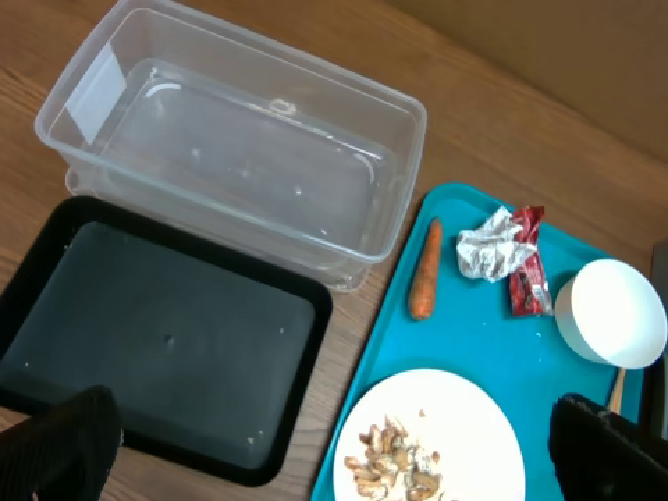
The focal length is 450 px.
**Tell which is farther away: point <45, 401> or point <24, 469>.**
point <45, 401>

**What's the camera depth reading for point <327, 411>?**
43.3 centimeters

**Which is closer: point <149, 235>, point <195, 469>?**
point <195, 469>

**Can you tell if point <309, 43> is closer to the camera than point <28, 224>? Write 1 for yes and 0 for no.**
0

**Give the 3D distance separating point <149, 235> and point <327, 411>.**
24.5 centimeters

